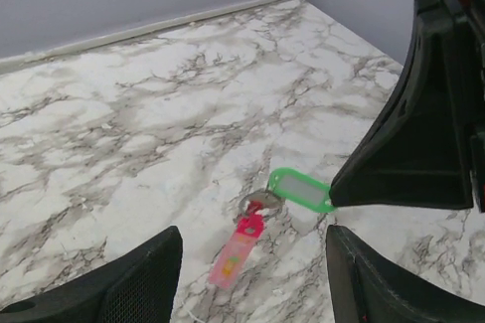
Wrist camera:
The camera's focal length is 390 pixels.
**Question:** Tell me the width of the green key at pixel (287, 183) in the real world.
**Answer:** Looks like 19 millimeters.

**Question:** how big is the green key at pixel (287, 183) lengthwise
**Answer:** It comes to about 41 millimeters.

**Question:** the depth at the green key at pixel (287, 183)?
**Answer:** Around 246 millimeters.

